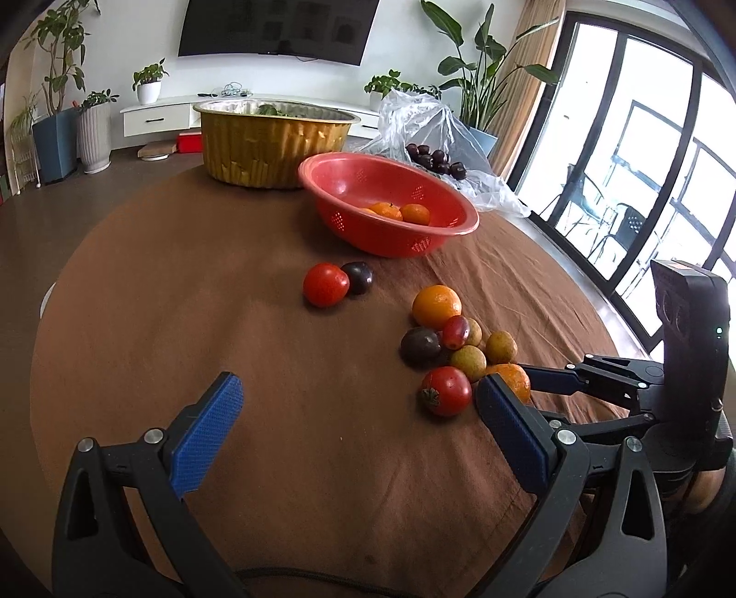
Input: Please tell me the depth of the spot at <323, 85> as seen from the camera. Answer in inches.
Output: 67.3
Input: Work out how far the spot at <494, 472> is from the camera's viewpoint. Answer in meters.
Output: 0.138
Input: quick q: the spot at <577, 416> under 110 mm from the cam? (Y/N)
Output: N
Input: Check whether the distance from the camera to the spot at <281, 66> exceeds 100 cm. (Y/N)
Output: Y
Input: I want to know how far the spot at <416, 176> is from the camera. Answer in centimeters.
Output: 34.9
